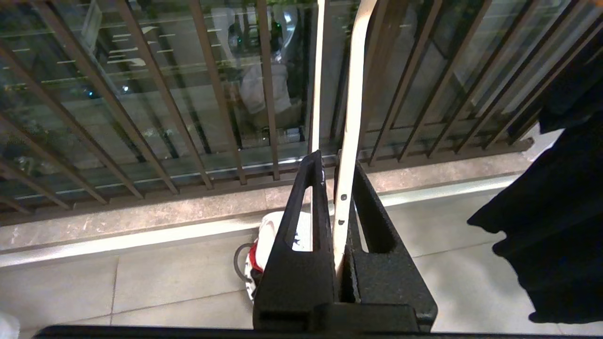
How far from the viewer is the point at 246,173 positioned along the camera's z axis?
1134 millimetres

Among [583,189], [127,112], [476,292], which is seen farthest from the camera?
[476,292]

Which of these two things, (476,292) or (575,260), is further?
(476,292)

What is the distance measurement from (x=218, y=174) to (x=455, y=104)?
2.741 ft

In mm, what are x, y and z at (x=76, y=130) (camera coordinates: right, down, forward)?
(-571, -105, 765)

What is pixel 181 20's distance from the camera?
0.579 m

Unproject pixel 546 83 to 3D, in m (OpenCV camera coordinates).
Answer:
(0.774, -0.284, 0.982)

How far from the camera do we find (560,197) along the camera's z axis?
2.023 feet

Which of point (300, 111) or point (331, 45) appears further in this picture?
point (300, 111)

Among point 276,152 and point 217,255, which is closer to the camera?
point 276,152

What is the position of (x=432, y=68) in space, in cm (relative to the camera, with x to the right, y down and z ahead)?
(33.6, -27.4, 80.7)

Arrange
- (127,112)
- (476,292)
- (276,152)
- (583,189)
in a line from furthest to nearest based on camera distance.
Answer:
(476,292) → (276,152) → (127,112) → (583,189)

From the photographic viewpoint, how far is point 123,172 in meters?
0.976

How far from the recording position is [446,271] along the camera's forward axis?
4.395 feet

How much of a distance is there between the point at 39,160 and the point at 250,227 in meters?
0.742

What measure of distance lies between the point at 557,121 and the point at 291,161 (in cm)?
76.4

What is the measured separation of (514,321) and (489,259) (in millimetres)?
255

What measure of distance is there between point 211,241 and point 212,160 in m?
0.477

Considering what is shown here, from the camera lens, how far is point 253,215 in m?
1.277

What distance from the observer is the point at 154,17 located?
1.846ft

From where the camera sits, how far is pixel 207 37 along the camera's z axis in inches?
23.91

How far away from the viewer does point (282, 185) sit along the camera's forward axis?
1.194 metres

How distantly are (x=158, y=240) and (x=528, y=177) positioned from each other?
4.206 feet
